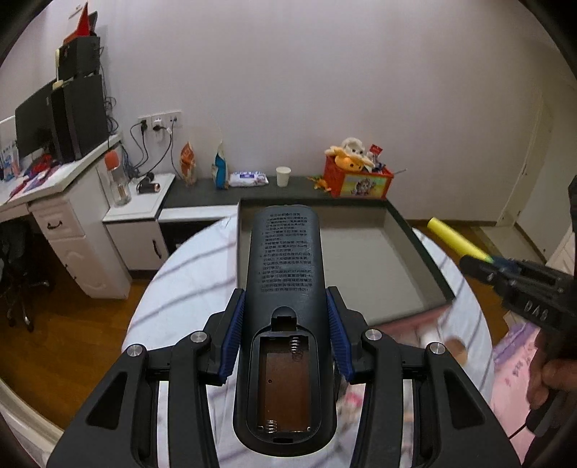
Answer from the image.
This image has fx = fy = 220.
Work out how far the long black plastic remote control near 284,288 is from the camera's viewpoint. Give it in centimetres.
11.1
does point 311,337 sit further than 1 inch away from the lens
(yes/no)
Yes.
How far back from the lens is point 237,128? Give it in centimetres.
101.7
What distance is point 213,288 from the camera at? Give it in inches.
11.2
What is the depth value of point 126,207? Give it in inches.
33.3
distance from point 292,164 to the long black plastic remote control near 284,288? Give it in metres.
1.173
